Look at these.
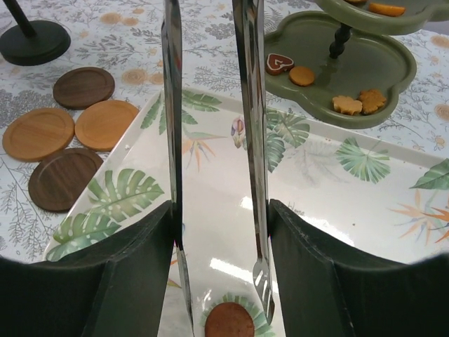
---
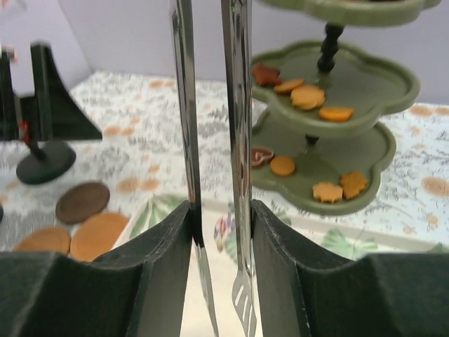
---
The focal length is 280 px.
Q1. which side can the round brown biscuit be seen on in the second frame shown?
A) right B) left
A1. B

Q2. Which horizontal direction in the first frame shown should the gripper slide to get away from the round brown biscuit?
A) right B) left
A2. B

